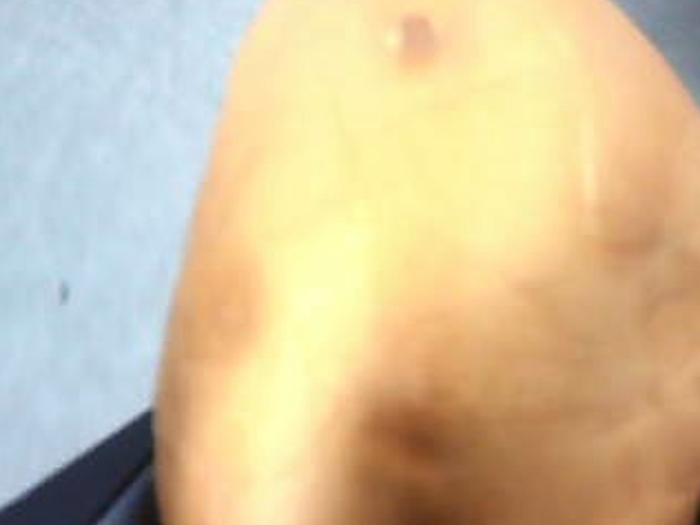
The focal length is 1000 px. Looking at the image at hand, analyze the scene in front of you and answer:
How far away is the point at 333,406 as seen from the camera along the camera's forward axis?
8.2cm

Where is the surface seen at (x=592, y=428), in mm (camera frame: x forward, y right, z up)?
(85, 21, -14)

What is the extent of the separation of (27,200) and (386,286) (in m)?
0.21

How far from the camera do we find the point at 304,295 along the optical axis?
0.267 feet

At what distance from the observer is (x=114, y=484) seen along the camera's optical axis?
113 millimetres

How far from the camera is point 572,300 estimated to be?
0.08 metres

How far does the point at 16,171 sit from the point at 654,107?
0.21 metres

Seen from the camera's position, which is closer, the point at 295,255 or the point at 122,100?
the point at 295,255

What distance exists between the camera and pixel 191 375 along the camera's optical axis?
0.09 meters

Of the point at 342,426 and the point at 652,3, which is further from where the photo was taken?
the point at 652,3

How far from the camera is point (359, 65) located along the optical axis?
0.09 meters

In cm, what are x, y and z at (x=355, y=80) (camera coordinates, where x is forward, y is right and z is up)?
(8.6, 0.0, 1.6)

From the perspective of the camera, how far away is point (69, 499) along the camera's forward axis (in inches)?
4.32

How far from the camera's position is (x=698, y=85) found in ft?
0.87

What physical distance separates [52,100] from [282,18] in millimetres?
184

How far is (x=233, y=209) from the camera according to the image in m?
0.09

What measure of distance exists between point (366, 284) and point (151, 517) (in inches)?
1.92

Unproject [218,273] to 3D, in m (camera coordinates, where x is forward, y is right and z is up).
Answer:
(0.088, -0.011, -0.001)

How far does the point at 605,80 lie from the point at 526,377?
0.087 ft

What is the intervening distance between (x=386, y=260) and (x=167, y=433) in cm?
3.2

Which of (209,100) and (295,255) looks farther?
(209,100)
